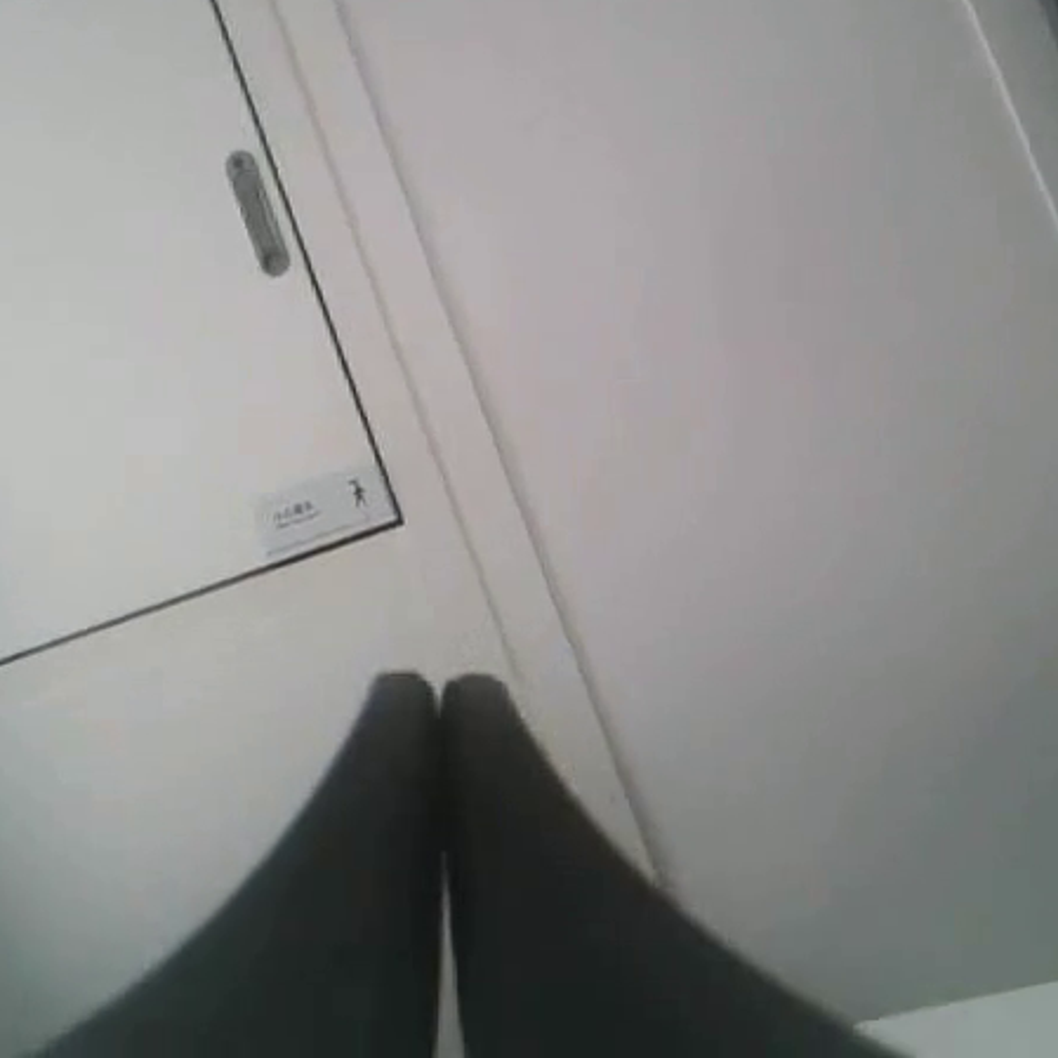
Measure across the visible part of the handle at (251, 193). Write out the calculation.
Actual span: about 12.5 cm
Endpoints: (237, 151), (278, 273)
Span in pixels = sqrt((278 - 237)^2 + (273 - 151)^2) = 129 px
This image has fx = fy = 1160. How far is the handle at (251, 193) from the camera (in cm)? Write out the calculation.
Distance from the camera = focal length * actual span / span in pixels = 1160 * 12.5 / 129 = 112.4 cm
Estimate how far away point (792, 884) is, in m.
1.07
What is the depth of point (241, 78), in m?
1.13
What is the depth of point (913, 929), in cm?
103.8
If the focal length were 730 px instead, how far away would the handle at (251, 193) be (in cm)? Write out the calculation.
Distance from the camera = focal length * actual span / span in pixels = 730 * 12.5 / 129 = 70.7 cm
